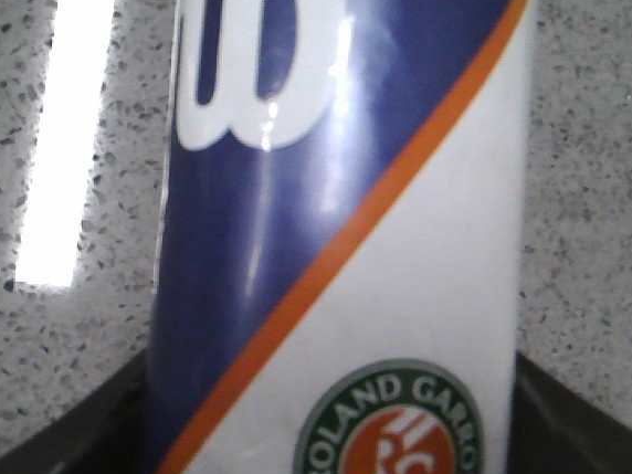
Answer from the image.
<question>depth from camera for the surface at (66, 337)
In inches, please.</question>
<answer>Estimated at 5.4 inches.</answer>
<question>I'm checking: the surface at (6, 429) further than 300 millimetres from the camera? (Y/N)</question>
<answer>N</answer>
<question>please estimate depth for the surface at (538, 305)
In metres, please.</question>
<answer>Its depth is about 0.171 metres.</answer>
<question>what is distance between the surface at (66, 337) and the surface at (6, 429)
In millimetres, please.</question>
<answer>It's about 26 millimetres.</answer>
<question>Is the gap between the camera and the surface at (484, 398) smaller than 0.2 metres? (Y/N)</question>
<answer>Y</answer>
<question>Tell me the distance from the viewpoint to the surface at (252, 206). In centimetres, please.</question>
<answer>Close to 7.9 centimetres.</answer>
